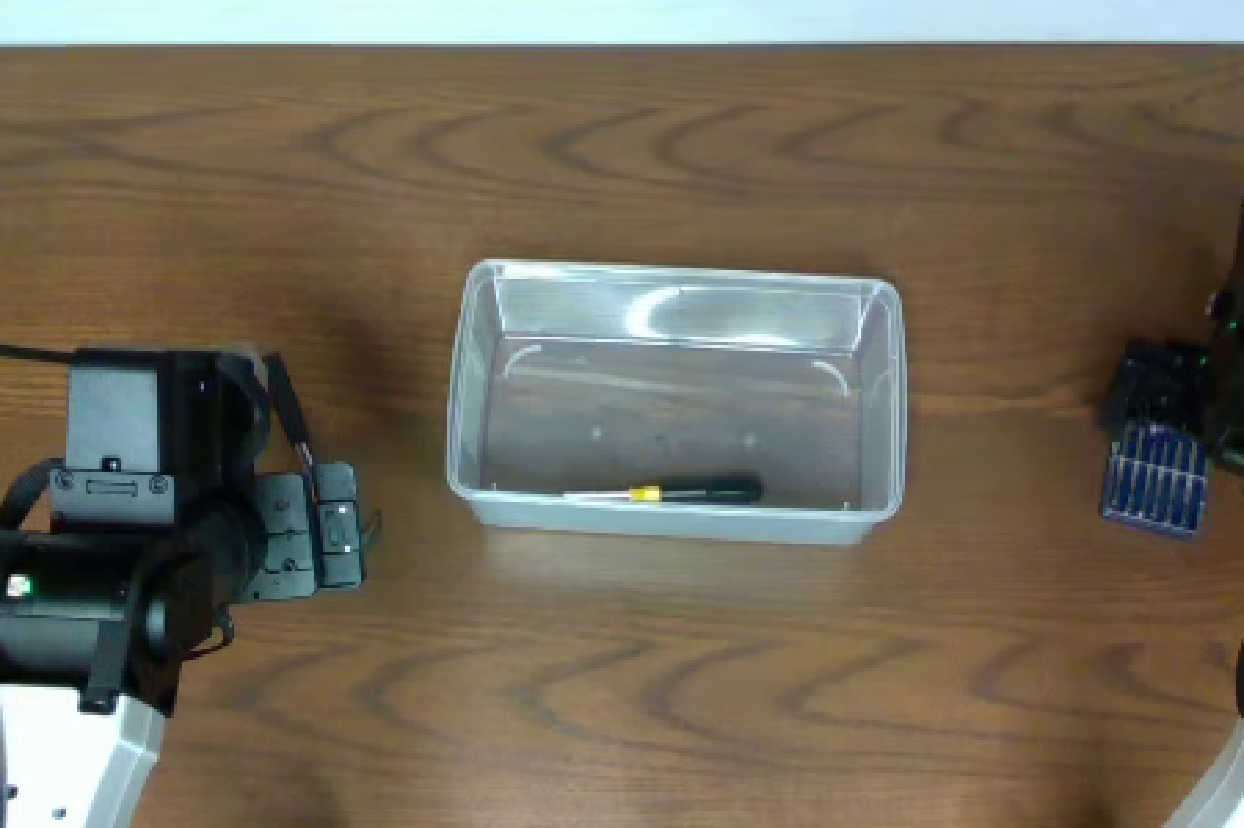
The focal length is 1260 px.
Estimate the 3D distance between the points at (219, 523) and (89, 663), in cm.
14.1
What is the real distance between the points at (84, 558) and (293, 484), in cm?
17.7
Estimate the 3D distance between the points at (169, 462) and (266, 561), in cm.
12.5
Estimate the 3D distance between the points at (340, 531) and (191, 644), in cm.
16.8
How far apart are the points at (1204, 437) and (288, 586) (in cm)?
58.2
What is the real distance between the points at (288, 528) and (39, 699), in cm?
20.5
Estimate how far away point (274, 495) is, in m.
0.627
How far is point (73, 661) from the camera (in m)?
0.440
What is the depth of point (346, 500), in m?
0.655
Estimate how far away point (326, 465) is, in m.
0.653
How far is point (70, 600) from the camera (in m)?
0.448
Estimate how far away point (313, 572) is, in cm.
63.3
